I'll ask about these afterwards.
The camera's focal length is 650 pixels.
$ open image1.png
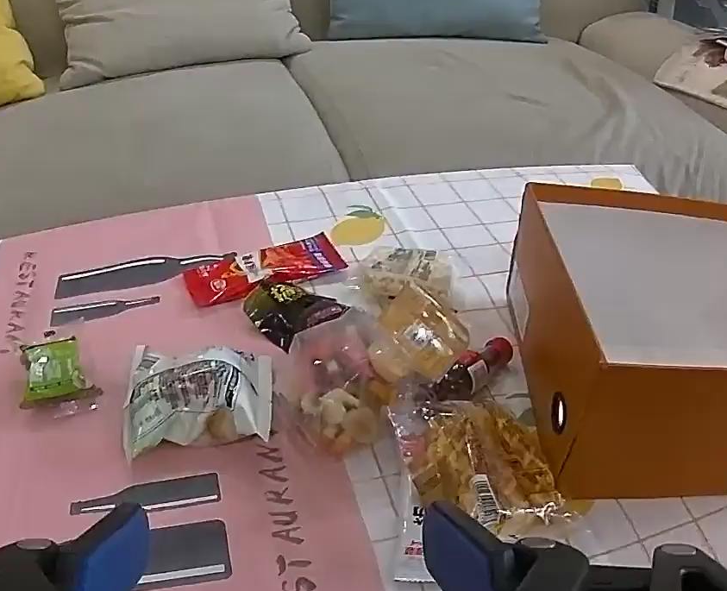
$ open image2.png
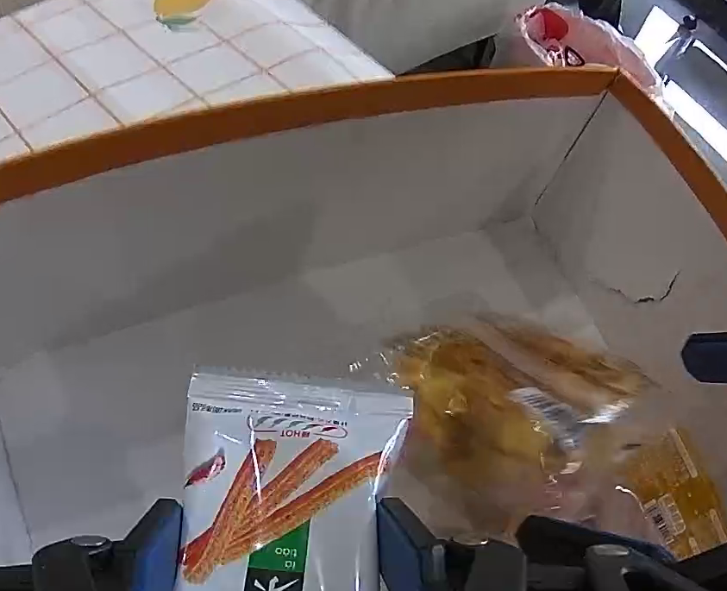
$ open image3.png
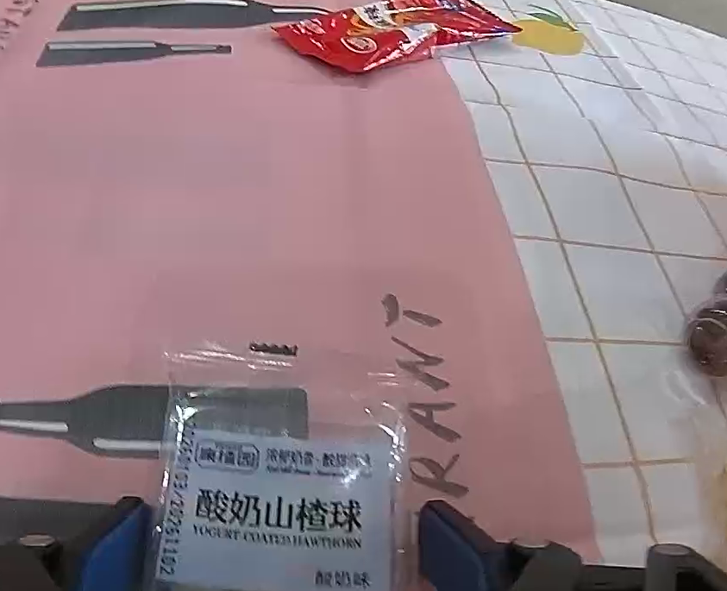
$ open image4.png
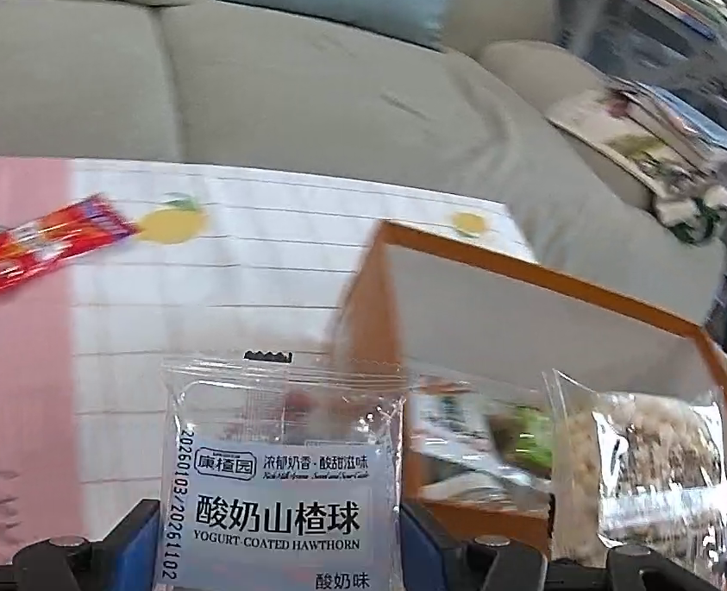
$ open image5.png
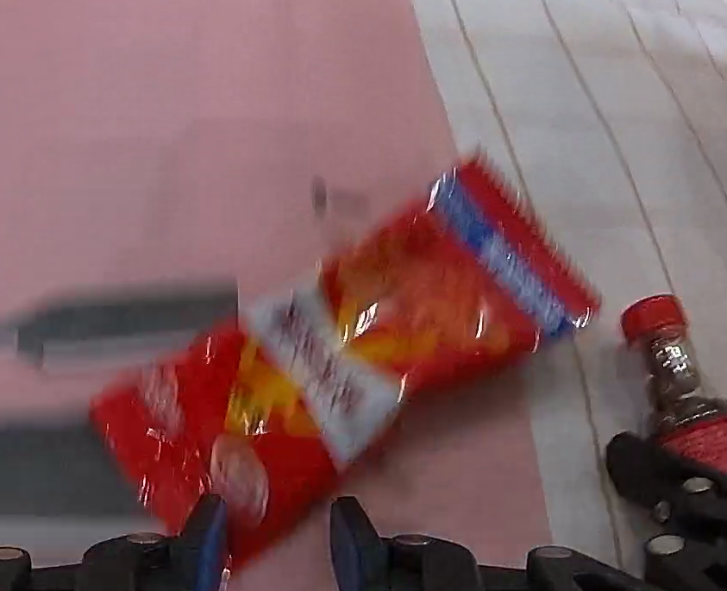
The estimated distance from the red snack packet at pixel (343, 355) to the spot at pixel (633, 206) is 13.8 centimeters.
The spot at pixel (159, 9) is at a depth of 25.5 centimeters.
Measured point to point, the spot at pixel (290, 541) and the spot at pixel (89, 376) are 7.5 centimeters apart.
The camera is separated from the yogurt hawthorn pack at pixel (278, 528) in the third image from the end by 13.3 centimeters.
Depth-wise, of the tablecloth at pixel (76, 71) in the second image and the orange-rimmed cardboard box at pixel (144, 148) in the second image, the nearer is the orange-rimmed cardboard box.
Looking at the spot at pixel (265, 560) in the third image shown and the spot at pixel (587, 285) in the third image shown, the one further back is the spot at pixel (587, 285) in the third image shown.
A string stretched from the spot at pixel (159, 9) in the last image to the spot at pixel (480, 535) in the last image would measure 24.4 centimeters.
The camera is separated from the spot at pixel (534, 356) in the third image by 20.9 centimeters.
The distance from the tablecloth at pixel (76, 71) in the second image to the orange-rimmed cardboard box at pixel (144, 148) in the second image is 21.4 centimeters.
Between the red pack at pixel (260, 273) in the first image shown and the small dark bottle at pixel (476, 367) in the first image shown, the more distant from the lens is the red pack.
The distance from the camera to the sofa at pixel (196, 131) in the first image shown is 82.5 centimeters.
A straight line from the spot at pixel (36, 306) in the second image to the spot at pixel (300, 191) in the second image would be 10.6 centimeters long.
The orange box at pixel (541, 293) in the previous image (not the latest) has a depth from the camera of 45.2 centimeters.
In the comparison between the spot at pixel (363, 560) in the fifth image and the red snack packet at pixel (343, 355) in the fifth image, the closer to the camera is the spot at pixel (363, 560) in the fifth image.
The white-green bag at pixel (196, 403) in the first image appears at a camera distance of 39.6 centimeters.
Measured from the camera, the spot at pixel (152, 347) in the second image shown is 25.6 centimeters away.
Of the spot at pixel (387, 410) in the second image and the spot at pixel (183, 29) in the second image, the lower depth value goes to the spot at pixel (387, 410) in the second image.
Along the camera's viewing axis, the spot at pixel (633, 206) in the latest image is 23.3 centimeters out.
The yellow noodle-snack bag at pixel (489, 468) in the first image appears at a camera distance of 35.6 centimeters.
